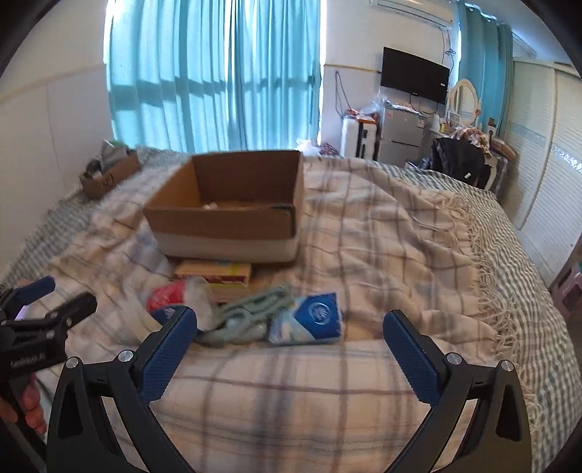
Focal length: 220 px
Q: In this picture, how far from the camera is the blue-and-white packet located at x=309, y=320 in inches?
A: around 8.4 inches
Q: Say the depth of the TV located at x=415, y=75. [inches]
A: around 56.2 inches
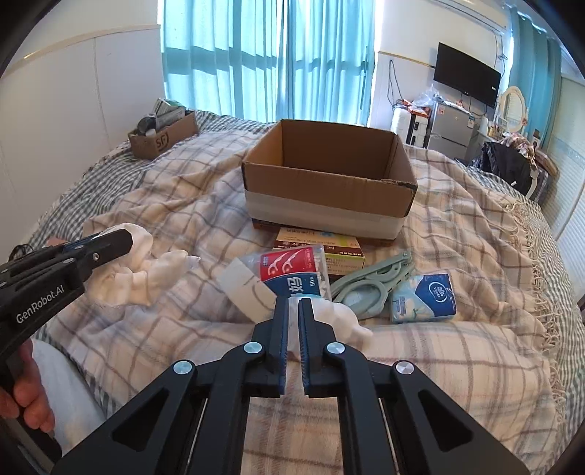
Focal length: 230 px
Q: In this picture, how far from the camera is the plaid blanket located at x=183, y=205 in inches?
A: around 14.6 inches
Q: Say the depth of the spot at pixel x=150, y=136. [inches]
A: around 20.2 inches
